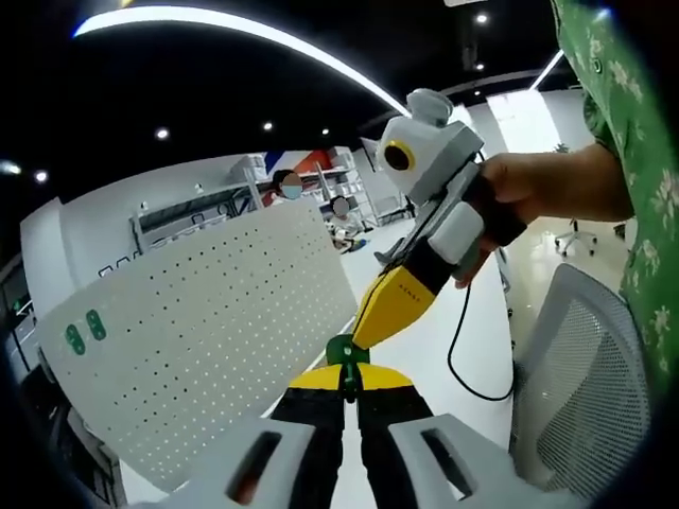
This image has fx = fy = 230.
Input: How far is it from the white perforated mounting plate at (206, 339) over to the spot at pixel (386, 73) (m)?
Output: roughly 4.067m
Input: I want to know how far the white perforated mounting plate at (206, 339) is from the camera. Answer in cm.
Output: Around 30.5cm.
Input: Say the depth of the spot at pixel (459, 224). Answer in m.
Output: That's 0.107m.
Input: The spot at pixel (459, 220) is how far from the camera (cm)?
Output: Close to 10.6cm.
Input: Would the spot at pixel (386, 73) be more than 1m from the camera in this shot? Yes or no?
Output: Yes
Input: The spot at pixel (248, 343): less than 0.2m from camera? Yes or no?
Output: No
